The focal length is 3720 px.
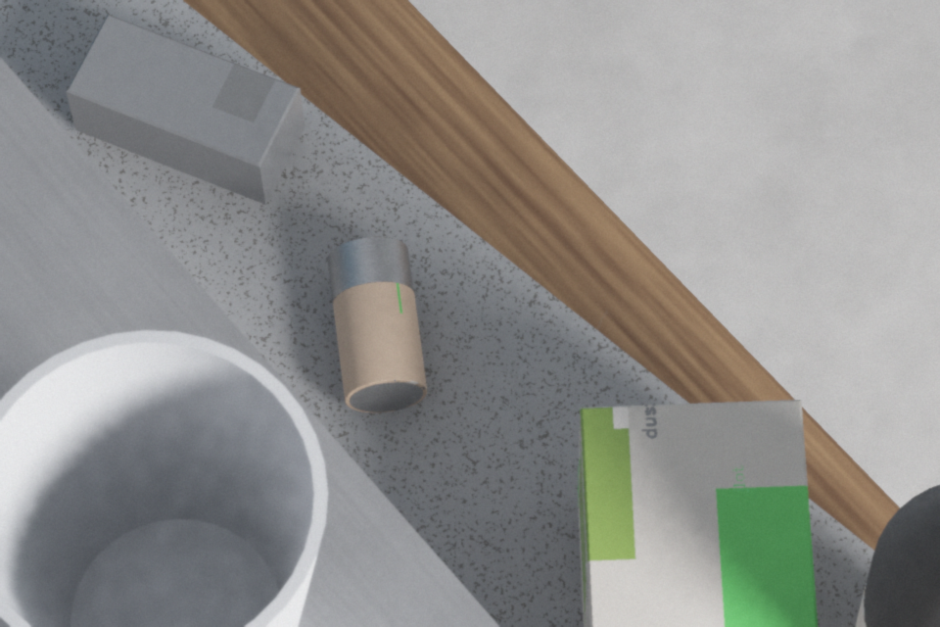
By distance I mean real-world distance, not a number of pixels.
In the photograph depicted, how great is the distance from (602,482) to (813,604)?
0.07m

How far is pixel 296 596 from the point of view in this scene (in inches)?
32.19

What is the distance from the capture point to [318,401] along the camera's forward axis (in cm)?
118.2

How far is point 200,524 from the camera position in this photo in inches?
35.66

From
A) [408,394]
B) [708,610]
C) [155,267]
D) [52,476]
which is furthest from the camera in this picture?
[408,394]

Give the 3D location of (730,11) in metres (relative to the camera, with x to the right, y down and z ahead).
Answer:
(0.138, -0.160, 1.969)

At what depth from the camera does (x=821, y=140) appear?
76.29 inches

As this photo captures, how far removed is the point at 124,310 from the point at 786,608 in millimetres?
240

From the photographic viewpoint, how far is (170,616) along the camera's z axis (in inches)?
35.29

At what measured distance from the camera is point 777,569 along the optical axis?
3.525 feet

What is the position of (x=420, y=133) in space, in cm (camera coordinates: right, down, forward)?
(-1.6, -5.9, 122.1)

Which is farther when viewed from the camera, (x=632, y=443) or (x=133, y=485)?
(x=632, y=443)

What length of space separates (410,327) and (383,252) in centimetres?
2.6

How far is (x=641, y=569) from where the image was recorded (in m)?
1.07

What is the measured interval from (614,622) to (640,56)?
3.017 feet

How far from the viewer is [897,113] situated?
194.3 centimetres

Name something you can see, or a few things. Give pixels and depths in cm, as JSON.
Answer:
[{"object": "box", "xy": [186, 109], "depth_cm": 119.1}]

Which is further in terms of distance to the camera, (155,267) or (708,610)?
(708,610)
